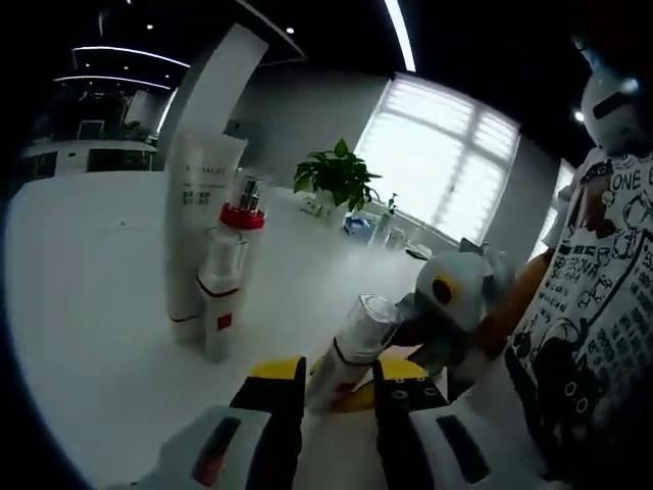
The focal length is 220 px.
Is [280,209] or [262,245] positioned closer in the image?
[262,245]

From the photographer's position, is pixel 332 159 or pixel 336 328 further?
pixel 332 159

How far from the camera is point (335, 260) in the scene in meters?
0.545

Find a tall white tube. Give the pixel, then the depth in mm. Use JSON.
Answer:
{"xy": [196, 230], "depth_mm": 133}

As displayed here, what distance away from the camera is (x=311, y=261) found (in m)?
0.481

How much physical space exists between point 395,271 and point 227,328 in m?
0.595

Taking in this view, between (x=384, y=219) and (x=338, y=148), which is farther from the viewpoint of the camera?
(x=384, y=219)

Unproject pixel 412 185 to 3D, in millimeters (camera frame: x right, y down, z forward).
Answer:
(834, -786, 2150)

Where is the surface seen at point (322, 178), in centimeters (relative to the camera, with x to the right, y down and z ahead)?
(-6.2, -37.3, 96.4)

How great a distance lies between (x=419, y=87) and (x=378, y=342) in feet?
9.472

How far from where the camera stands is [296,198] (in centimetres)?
119.6

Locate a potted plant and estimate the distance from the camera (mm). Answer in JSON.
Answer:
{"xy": [337, 179], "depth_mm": 951}

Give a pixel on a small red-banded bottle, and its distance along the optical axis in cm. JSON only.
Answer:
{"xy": [218, 306], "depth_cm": 14.6}

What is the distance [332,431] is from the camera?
147 millimetres

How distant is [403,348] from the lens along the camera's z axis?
0.311 meters

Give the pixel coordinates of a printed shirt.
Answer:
[587,337]

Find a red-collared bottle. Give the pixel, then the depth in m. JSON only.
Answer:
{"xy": [241, 221], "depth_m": 0.170}

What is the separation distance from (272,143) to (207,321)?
2.989 metres

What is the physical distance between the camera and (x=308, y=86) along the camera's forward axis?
7.425ft

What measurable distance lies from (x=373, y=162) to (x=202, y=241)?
96.08 inches

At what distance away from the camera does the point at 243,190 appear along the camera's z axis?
0.549ft

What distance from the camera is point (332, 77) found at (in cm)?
213.4
